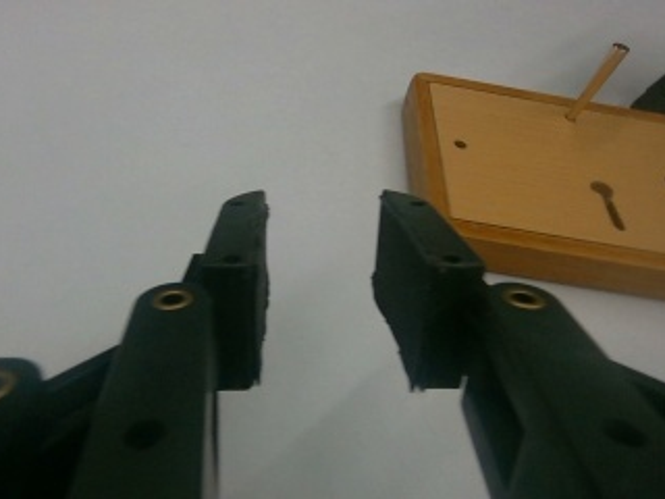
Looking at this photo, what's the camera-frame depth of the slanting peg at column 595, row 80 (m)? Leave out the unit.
0.249

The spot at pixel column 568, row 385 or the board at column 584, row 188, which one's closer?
spot at pixel column 568, row 385

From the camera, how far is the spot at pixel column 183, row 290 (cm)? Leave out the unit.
7.8

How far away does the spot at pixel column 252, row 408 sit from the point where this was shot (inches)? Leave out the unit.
5.6

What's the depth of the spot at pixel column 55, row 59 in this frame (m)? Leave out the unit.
0.240

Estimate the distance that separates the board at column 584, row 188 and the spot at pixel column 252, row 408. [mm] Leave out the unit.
182

